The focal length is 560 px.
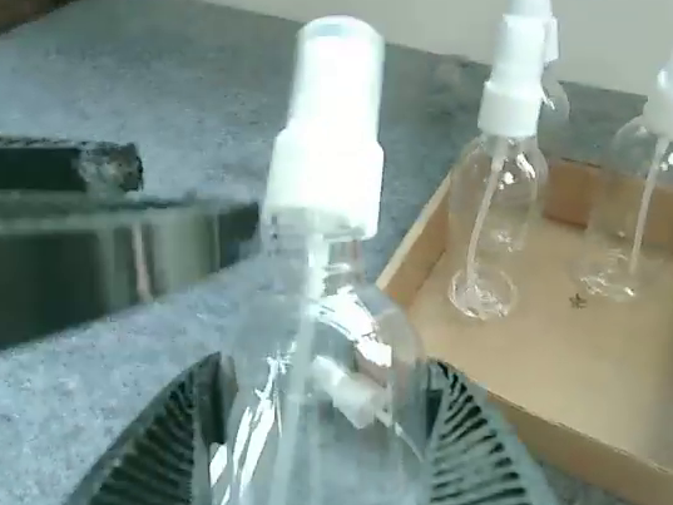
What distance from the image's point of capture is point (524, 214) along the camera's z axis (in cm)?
24.5

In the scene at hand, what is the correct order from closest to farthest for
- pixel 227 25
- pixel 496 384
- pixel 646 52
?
1. pixel 496 384
2. pixel 646 52
3. pixel 227 25

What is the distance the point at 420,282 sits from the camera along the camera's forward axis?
306 millimetres

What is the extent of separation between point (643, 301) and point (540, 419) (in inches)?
4.57

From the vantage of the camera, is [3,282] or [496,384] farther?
[496,384]

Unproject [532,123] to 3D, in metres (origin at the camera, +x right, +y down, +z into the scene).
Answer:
(0.074, -0.049, 0.216)

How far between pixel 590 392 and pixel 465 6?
322mm

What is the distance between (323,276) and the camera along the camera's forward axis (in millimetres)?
102

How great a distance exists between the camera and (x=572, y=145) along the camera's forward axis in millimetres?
383

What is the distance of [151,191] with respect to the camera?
0.394 metres

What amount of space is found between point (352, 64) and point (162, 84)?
43.5 cm

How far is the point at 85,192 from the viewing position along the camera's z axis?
14.3 cm

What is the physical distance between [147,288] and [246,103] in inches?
14.90

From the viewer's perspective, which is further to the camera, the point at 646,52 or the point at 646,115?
the point at 646,52

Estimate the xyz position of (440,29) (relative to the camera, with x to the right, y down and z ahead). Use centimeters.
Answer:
(8.6, -18.5, 47.4)

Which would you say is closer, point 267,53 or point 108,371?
point 108,371

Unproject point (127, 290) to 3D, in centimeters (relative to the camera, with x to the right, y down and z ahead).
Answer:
(-3.8, 0.7, 10.4)

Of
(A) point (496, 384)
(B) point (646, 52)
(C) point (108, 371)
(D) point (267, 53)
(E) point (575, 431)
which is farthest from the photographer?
(D) point (267, 53)

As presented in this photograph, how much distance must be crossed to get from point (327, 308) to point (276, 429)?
0.025 metres

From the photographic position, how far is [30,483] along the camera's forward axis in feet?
0.840

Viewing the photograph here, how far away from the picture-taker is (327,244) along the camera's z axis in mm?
101

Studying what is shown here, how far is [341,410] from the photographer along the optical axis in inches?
4.16

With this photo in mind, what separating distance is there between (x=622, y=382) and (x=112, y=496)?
9.60 inches
